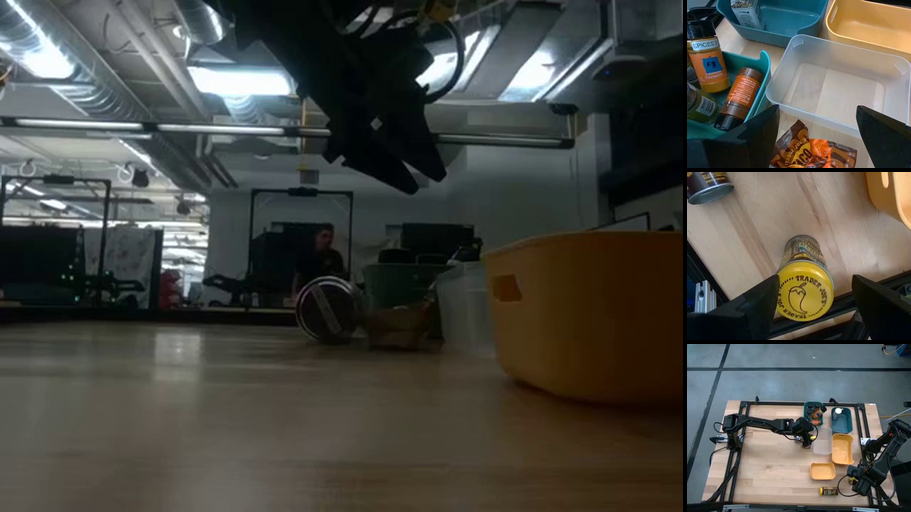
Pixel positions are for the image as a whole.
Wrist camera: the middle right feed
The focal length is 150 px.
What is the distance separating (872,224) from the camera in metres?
0.20

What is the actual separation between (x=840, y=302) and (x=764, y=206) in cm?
17.2

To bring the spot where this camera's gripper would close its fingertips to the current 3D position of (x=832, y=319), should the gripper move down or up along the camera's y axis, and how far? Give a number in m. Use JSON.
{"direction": "down", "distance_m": 0.085}

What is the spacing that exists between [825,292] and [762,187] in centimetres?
14.7

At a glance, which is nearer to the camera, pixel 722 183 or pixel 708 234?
pixel 722 183

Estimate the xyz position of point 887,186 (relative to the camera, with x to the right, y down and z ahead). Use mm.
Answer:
(74, -58, 125)

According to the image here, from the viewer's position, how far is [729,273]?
228mm

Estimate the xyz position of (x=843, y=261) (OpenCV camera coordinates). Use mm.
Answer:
(63, 8, 218)

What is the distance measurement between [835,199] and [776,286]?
0.468 ft

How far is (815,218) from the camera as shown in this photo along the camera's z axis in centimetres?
19.7

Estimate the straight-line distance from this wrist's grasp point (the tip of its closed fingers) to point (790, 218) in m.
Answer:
0.11

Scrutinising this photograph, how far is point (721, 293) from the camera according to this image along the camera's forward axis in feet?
0.78

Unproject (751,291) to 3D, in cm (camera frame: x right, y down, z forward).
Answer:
(-2.4, 1.8, 7.9)

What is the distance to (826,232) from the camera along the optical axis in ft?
0.67

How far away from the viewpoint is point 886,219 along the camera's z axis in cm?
19.6

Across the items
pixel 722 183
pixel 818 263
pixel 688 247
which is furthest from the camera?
pixel 688 247

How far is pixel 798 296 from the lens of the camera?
0.358 ft

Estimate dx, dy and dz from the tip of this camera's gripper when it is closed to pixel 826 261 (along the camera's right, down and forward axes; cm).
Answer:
(2.6, -1.1, 10.9)

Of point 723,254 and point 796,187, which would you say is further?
point 723,254

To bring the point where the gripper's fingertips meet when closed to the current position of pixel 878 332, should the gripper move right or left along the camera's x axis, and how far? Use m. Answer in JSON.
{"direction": "right", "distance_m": 0.030}

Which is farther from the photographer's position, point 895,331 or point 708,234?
point 708,234

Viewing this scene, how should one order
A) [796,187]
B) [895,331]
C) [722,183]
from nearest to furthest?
[895,331] < [722,183] < [796,187]

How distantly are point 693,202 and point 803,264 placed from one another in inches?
5.49

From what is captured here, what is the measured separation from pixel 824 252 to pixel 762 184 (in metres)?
0.12

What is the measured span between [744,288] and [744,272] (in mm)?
27

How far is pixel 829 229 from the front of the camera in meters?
0.20

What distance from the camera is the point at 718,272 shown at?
228 mm
